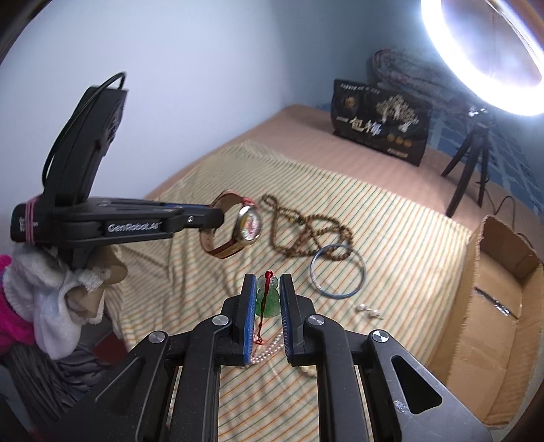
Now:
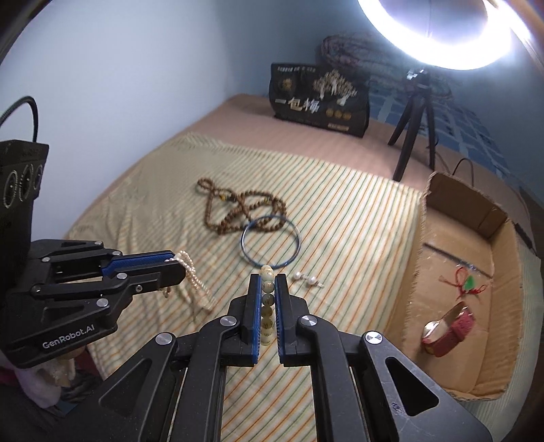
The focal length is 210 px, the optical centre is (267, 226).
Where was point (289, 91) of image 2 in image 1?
[351, 110]
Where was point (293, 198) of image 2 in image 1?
[358, 227]
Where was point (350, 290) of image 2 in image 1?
[404, 324]
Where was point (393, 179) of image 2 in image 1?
[446, 214]
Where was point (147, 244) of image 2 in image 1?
[205, 257]
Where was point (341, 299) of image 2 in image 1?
[396, 332]
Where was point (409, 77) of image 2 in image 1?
[470, 113]
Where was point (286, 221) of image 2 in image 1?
[353, 251]
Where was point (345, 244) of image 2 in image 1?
[404, 280]
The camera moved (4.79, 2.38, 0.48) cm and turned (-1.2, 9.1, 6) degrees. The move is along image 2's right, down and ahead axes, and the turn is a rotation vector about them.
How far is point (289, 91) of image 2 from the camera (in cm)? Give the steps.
Match in image 1: (351, 110)
Lens distortion: too large to triangulate
Depth by eye: about 40.9 cm
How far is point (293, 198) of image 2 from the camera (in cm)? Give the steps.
Match in image 1: (358, 227)
Lens distortion: too large to triangulate
Depth by eye: about 29.5 cm
